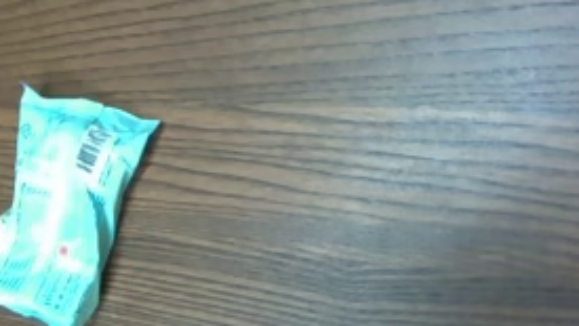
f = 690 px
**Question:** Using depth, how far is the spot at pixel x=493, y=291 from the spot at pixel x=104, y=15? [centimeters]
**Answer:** about 24.1 cm

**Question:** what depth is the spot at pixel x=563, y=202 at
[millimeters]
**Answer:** about 314 mm

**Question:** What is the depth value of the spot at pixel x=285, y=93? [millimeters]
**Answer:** about 345 mm

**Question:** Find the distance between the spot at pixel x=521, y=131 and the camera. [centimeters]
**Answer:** about 31.8 cm

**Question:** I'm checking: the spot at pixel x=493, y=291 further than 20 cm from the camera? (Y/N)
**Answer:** Y

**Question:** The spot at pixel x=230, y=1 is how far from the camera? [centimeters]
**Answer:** about 35.3 cm

